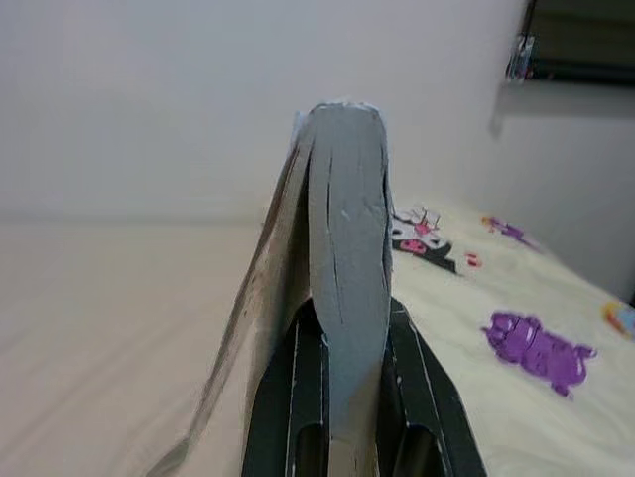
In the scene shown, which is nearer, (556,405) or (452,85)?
(556,405)

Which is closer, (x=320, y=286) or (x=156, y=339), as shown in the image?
(x=320, y=286)

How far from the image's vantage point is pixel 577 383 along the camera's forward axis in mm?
407

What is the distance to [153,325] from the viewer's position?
1.673 feet

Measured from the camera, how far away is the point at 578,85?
0.906 m

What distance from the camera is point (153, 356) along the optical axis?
0.461 meters

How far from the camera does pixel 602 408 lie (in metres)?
0.378

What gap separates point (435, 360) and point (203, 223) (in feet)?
2.731

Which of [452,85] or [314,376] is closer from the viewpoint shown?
[314,376]

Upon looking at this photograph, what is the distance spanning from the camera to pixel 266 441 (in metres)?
0.061

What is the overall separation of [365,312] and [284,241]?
0.028 m

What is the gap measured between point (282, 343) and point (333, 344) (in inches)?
0.41

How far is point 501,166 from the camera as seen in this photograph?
0.940 m

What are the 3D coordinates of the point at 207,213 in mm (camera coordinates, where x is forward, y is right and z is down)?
(860, -242, -52)

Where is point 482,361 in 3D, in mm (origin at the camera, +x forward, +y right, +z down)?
(423, 171, 131)

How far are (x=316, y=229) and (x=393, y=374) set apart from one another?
0.032 meters

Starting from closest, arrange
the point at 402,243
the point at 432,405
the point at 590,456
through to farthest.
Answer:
1. the point at 432,405
2. the point at 590,456
3. the point at 402,243

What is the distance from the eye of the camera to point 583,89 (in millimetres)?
915

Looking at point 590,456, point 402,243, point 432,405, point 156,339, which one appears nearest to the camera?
point 432,405

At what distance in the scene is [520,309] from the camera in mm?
513

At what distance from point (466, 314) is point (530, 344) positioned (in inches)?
3.00

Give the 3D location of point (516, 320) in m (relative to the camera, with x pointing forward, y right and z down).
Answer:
(0.490, 0.239, 0.102)

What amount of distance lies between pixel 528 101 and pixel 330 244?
996mm
